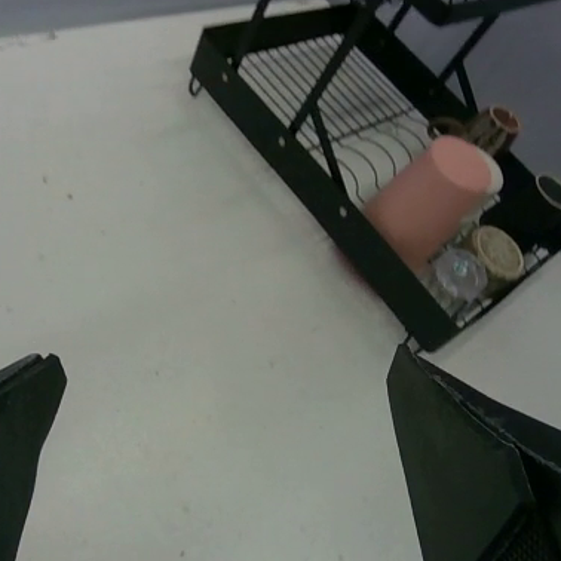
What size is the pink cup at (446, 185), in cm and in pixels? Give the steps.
Physical size ≈ 11.0 cm
Edges: (389, 243), (481, 151)
Apparent size = √((481 − 389)² + (243 − 151)²) = 130 px
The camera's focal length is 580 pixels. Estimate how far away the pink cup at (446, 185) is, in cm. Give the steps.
Distance from the camera = focal length × physical size ÷ apparent size = 580 × 11.0 ÷ 130 = 49.1 cm
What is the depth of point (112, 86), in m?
0.606
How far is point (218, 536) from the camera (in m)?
0.413
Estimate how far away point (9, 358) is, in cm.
42.3
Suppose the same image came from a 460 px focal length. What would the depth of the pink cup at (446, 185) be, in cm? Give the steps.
Distance from the camera = focal length × physical size ÷ apparent size = 460 × 11.0 ÷ 130 = 38.9 cm
